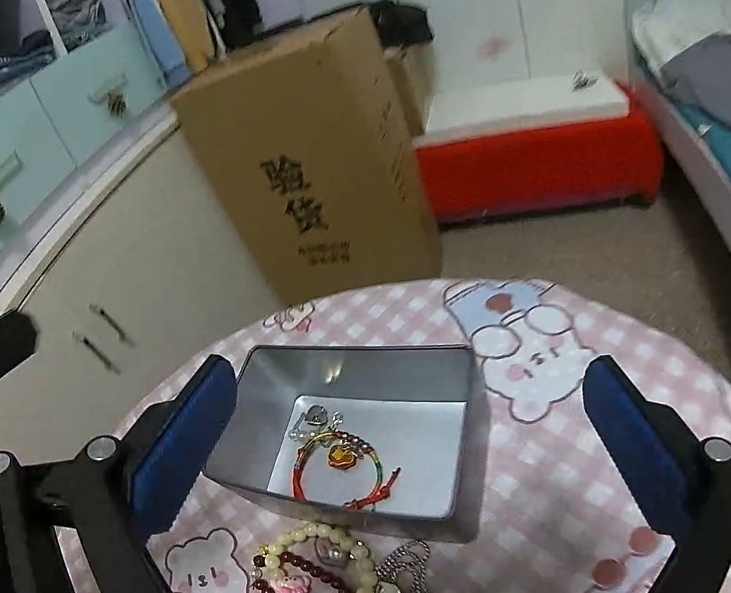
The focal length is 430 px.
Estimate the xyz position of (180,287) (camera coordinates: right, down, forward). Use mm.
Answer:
(-433, -10, 946)

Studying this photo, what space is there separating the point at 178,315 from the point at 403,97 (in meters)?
0.843

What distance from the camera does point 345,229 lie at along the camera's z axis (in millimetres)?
1047

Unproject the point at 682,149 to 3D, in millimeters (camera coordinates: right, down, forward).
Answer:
(846, -370, 874)

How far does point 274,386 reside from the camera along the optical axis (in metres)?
0.289

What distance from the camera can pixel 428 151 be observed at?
120.8 cm

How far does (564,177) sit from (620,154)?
0.639 ft

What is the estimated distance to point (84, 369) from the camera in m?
0.681

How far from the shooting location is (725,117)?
2.296ft

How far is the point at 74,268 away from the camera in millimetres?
677

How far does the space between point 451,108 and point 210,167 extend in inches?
31.00

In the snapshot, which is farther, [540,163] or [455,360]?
[540,163]

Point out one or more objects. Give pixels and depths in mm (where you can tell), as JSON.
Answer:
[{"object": "tall cardboard carton", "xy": [312, 162], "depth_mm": 915}, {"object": "red bench", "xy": [535, 162], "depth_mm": 1157}, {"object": "gold charm", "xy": [340, 465], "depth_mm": 266}, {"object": "cream cabinet", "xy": [131, 259], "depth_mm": 808}, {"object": "silver chain", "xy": [410, 587]}, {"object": "silver metal box", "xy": [465, 489], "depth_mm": 185}]

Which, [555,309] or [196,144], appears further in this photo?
[196,144]

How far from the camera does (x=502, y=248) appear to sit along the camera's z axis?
134.0 cm

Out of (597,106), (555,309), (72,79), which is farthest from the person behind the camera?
(597,106)

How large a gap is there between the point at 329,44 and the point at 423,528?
2.544ft

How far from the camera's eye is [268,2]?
1.169 meters
